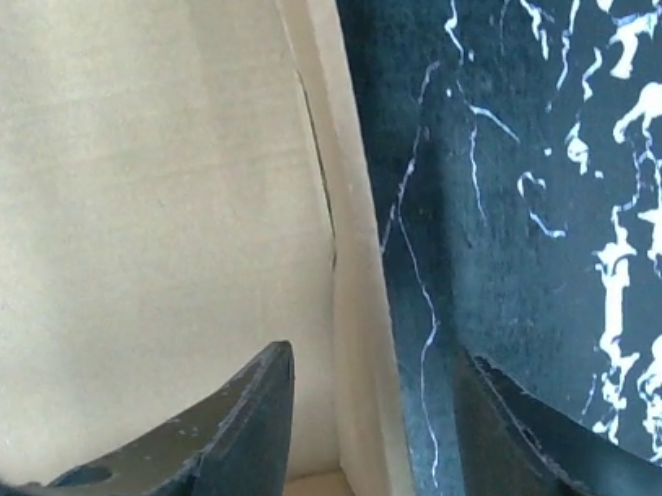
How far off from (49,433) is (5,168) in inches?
3.01

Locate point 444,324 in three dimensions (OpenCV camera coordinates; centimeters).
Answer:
(3.5, 2.3, 19.2)

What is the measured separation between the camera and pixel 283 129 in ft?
0.577

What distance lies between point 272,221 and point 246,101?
1.30 inches

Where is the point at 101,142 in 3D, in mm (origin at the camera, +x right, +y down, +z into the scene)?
(-60, -28, 174)

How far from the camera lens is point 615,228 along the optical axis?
0.189 meters

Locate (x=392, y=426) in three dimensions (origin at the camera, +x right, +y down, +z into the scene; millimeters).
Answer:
(14, 40, 141)

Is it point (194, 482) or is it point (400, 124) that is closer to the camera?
point (194, 482)

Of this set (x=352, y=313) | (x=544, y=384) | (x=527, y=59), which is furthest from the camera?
(x=544, y=384)

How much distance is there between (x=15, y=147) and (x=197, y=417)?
0.359ft

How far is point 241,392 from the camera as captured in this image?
0.365 ft

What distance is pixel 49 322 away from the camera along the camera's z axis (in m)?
0.183

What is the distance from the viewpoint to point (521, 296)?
0.192m

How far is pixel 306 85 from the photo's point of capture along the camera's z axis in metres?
0.172

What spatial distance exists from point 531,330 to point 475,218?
4.1cm

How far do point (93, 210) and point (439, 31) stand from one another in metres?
0.106

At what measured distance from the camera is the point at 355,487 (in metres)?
0.179

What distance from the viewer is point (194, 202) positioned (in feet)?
0.586

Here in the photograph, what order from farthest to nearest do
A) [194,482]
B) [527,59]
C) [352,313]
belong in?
[527,59], [352,313], [194,482]

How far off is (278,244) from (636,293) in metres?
0.113

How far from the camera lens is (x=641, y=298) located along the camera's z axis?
0.637ft

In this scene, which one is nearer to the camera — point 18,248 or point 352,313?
point 352,313

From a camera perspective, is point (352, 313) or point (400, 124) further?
point (400, 124)
